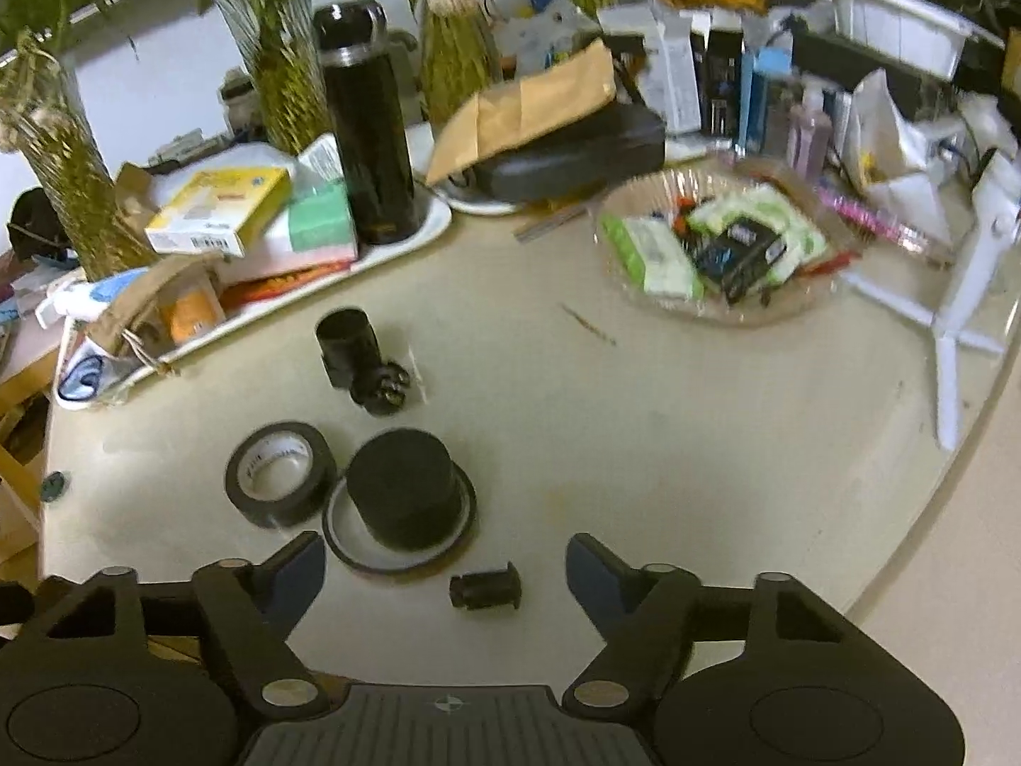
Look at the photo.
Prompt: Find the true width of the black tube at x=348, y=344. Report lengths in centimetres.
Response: Approximately 3.9 centimetres.

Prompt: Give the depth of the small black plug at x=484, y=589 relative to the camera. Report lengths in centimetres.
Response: The depth is 25.5 centimetres.

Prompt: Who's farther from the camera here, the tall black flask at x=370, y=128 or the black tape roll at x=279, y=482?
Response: The more distant is the tall black flask.

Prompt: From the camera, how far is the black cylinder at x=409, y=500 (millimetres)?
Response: The depth is 265 millimetres.

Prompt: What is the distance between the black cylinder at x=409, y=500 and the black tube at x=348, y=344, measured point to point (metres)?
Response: Around 0.132 metres, point to point.

